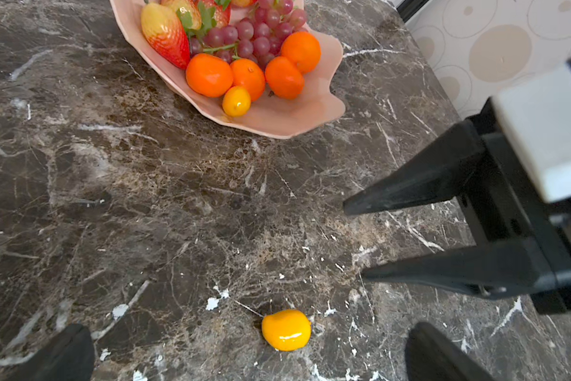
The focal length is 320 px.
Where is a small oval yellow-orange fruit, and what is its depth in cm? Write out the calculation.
Pixel: (285, 326)
Edges: (264, 337), (310, 323)
Size in the image = √((310 − 264)² + (337 − 323)²) = 48 px
Actual size ≈ 3.7 cm
Distance from the camera = focal length × actual size / size in the image = 320 × 3.7 / 48 = 24.7 cm
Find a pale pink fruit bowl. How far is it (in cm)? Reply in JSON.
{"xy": [278, 118], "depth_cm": 31.7}
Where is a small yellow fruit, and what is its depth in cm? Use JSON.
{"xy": [236, 100], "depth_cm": 28.7}
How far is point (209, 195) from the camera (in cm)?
27.6
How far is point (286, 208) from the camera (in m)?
0.312
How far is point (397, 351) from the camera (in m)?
0.302
